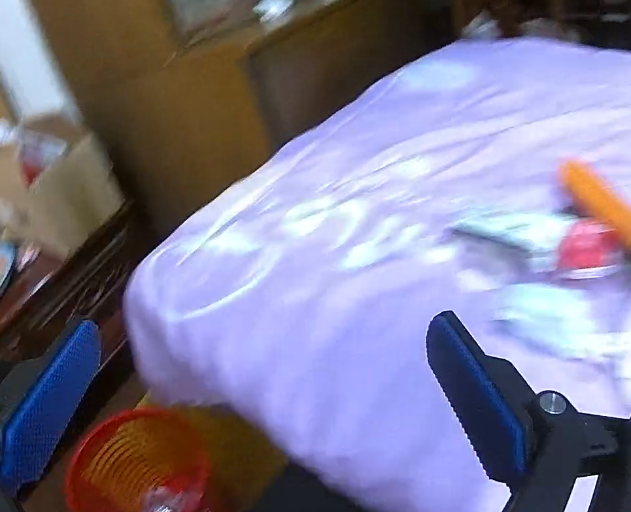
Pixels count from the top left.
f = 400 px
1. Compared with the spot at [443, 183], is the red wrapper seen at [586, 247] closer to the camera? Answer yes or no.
yes
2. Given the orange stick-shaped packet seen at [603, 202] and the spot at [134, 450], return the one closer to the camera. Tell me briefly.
The orange stick-shaped packet seen at [603, 202], it seems.
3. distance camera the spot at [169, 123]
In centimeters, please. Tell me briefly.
Looks like 67.3cm.
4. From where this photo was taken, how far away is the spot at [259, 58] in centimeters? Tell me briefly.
Depth: 53.5cm.
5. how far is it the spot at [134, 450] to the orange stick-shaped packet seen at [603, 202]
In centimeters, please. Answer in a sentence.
I get 65.8cm.
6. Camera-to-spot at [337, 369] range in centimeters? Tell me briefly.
Approximately 28.7cm.
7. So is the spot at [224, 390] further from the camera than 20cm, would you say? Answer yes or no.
yes
